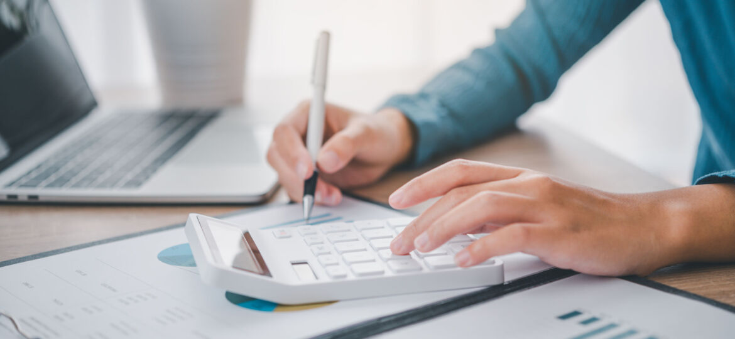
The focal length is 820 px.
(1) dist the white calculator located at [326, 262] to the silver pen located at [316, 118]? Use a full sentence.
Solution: The real-world distance between the white calculator located at [326, 262] and the silver pen located at [316, 118] is approximately 16.6 cm.
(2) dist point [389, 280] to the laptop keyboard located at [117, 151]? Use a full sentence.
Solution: The real-world distance between point [389, 280] and the laptop keyboard located at [117, 151] is approximately 33.1 cm.
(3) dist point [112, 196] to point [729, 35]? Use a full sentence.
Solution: The real-world distance between point [112, 196] and point [729, 35] is approximately 42.7 cm.
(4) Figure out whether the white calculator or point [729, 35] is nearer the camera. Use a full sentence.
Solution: Of point [729, 35] and the white calculator, nearest the camera position is the white calculator.
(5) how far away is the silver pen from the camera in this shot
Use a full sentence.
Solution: The depth of the silver pen is 56.5 cm.
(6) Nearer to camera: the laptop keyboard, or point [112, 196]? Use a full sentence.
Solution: For the laptop keyboard versus point [112, 196], closer to the camera is point [112, 196].
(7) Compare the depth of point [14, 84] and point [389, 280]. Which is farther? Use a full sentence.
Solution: Of point [14, 84] and point [389, 280], the one sitting further away is point [14, 84].
